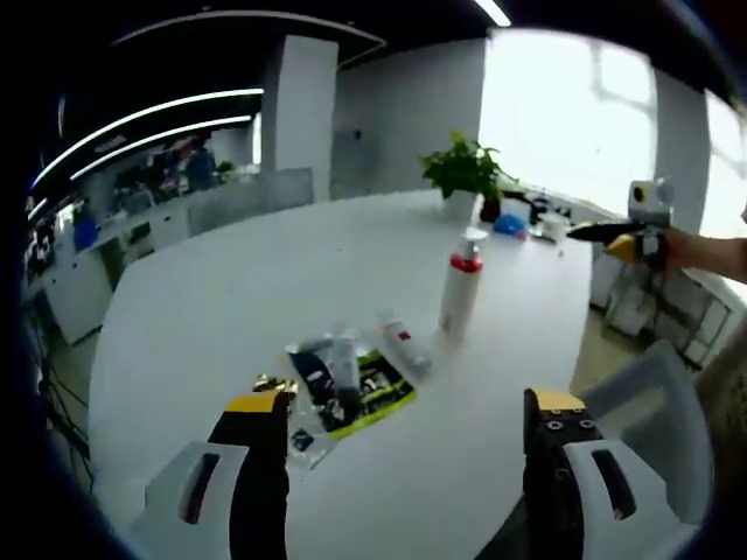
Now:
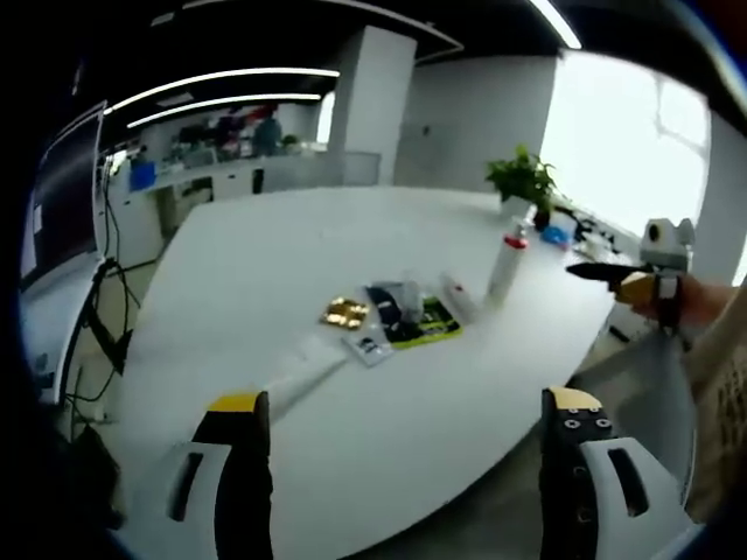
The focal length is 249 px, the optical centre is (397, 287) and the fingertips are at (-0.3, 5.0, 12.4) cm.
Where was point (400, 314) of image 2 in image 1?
[334, 389]
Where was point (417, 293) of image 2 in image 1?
[350, 358]
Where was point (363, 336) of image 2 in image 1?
[296, 427]
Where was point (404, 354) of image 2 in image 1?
[348, 444]
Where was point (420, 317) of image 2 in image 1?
[360, 391]
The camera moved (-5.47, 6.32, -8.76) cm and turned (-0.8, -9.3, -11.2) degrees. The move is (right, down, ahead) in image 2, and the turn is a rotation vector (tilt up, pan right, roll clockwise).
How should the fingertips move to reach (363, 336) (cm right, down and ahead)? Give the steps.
In image 1: (296, 427)
Lens distortion: too large to triangulate
Depth by eye: about 32.8 cm
Right of the camera = (x - centre x) * depth / focal length = (363 - 397) * 32.8 / 249 = -4.5 cm
Down from the camera = (y - centre y) * depth / focal length = (336 - 287) * 32.8 / 249 = 6.5 cm
From the fingertips = (right, down, depth) - fingertips = (-4.5, 6.5, 32.8) - (-0.3, 5.0, 12.4) = (-4.2, 1.5, 20.4) cm
Is that point where the fingertips would close? no
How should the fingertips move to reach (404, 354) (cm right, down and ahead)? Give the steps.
In image 1: (348, 444)
Lens distortion: too large to triangulate
Depth by eye: about 31.5 cm
Right of the camera = (x - centre x) * depth / focal length = (404 - 397) * 31.5 / 249 = 0.9 cm
Down from the camera = (y - centre y) * depth / focal length = (354 - 287) * 31.5 / 249 = 8.5 cm
From the fingertips = (right, down, depth) - fingertips = (0.9, 8.5, 31.5) - (-0.3, 5.0, 12.4) = (1.2, 3.5, 19.1) cm
Is that point where the fingertips would close? no
